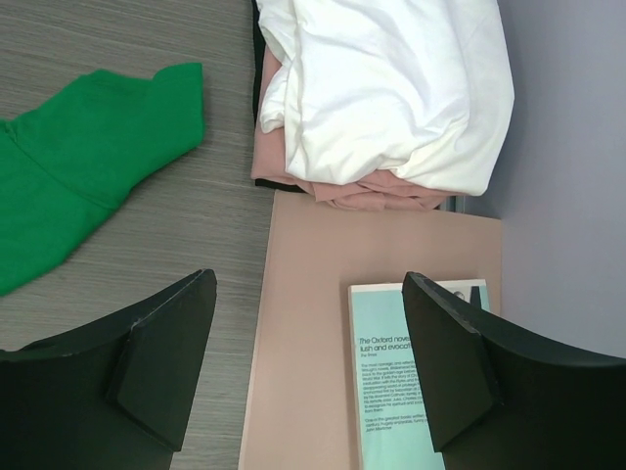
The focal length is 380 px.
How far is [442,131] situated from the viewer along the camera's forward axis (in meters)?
0.328

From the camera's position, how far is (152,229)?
1.128 ft

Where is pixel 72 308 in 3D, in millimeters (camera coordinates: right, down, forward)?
(-203, 62, 318)

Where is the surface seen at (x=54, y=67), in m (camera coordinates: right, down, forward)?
(-0.242, -0.156, 0.352)

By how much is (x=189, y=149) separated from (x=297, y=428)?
10.49 inches

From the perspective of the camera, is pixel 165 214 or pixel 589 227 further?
pixel 165 214

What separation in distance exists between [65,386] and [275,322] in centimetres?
29.3

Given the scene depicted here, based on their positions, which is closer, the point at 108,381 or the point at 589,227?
the point at 108,381

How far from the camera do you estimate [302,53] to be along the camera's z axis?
0.999ft

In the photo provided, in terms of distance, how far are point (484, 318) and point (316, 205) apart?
11.25 inches

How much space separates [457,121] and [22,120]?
366 millimetres

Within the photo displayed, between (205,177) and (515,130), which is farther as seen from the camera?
(515,130)

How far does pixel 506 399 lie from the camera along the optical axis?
0.233ft

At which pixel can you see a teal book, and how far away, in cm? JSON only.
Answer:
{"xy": [402, 372], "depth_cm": 32.9}

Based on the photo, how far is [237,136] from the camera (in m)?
0.377

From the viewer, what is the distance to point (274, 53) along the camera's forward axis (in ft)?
1.101

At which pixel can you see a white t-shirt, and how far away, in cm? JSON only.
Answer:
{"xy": [391, 88], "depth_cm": 31.8}

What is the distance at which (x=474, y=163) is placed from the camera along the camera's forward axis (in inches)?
13.43

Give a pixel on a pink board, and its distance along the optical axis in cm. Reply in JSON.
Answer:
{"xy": [313, 372], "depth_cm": 34.5}

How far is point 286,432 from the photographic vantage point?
33.2cm
